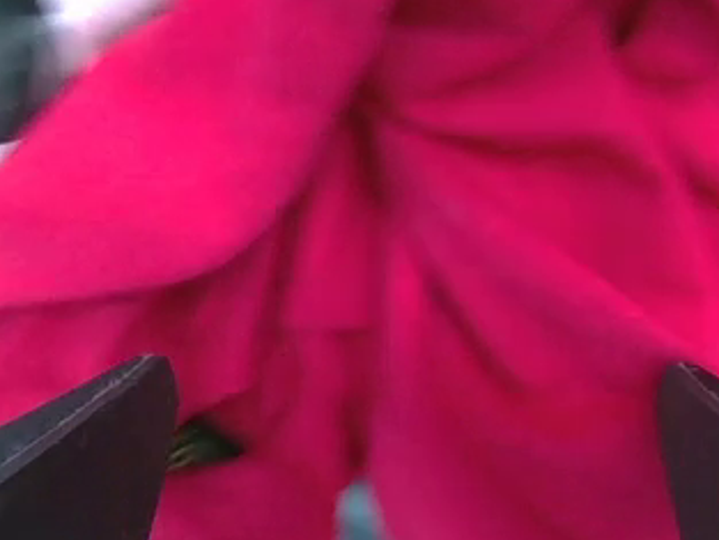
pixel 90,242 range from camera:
13.9 cm.
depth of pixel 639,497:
15.1 cm.
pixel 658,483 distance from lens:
14.9 cm.
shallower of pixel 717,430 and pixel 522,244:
Pixel 717,430.
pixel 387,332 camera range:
15.3 cm.
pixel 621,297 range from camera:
14.2 cm.
